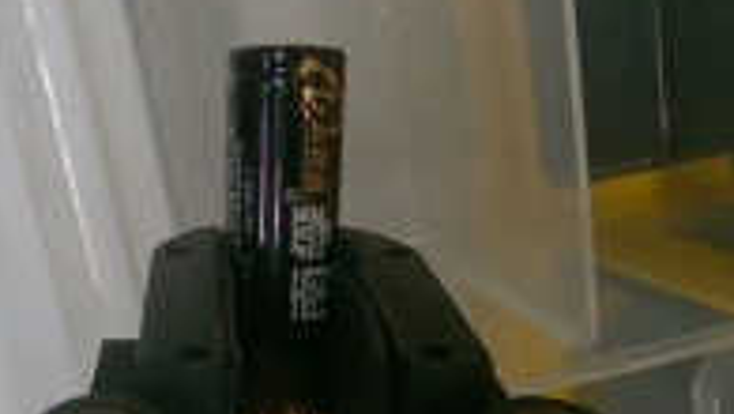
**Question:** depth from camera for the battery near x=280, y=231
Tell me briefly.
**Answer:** Seen from the camera, the battery near x=280, y=231 lies at a depth of 100mm.

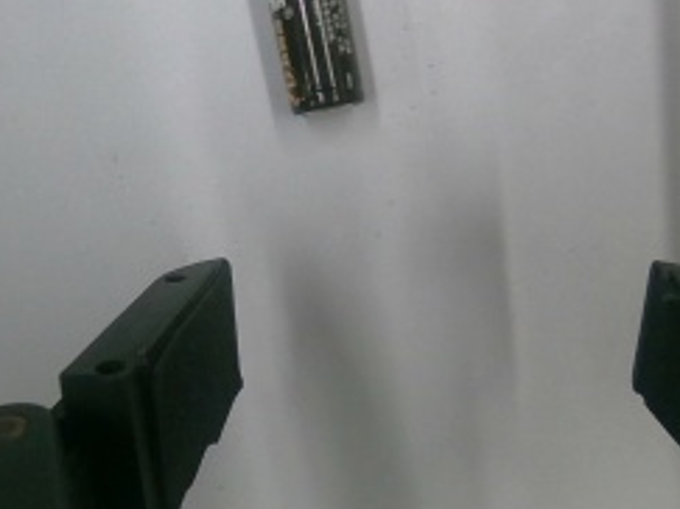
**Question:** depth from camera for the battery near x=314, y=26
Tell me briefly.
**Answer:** Seen from the camera, the battery near x=314, y=26 lies at a depth of 110mm.

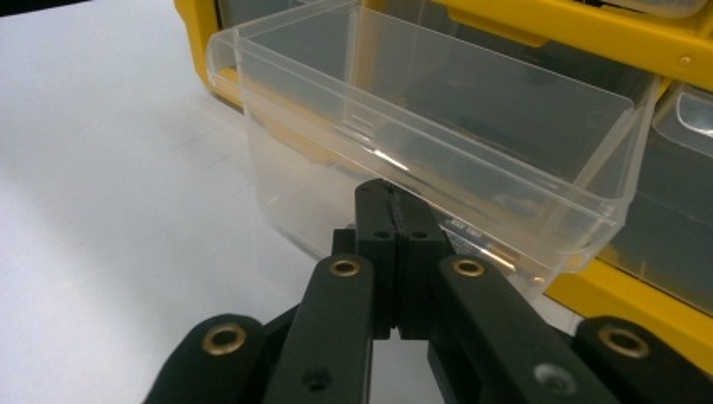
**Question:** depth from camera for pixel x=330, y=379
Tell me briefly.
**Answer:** Seen from the camera, pixel x=330, y=379 lies at a depth of 48mm.

